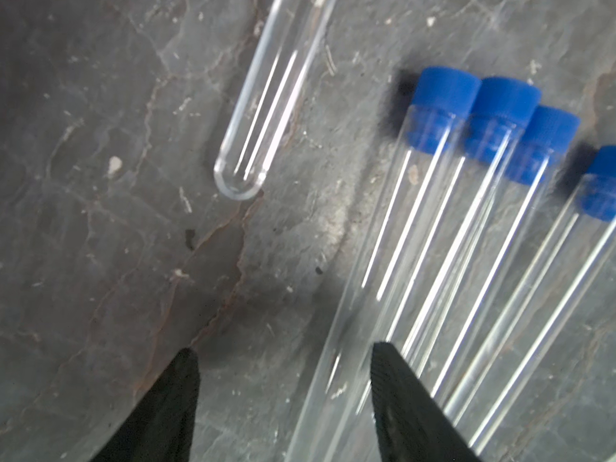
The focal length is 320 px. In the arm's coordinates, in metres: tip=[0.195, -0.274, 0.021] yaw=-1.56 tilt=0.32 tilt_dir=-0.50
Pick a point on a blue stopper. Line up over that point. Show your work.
Blue stopper: at (552, 127)
Going straight down, the gripper lands at: (277, 348)
Error right in the picture ≈ 0.075 m
Error up in the picture ≈ 0.066 m
Picture right, in the arm's axes = (cos(yaw), sin(yaw)) = (cos(-1.56), sin(-1.56)) = (0.011, -1.000)
Picture up, in the arm's axes = (-sin(yaw), cos(yaw)) = (1.000, 0.011)
Move = error right × picture right + error up × picture up = 0.075 × (0.011, -1.000) + 0.066 × (1.000, 0.011) = (0.067, -0.074) m
Goal = tip + move = (0.195, -0.274) + (0.067, -0.074) = (0.262, -0.348) m
Distance to move = √(0.067² + (-0.074)²) = 0.100 m
Lined up before moving (within 0.02 m)? 0.100 ≥ 0.02, so no
